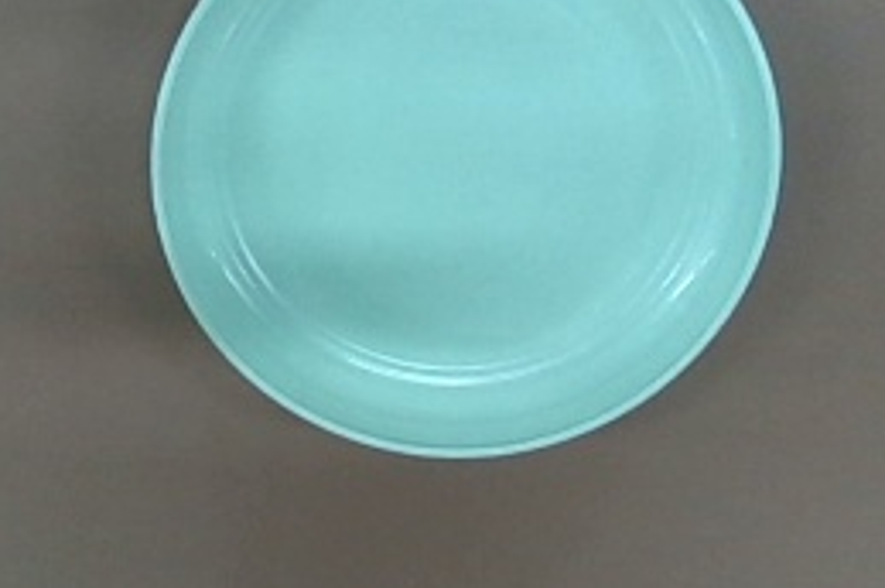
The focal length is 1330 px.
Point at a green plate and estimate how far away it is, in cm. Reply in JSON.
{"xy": [466, 155], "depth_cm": 43.7}
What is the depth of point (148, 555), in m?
0.496
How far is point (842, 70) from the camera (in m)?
0.427
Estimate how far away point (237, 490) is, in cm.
48.6
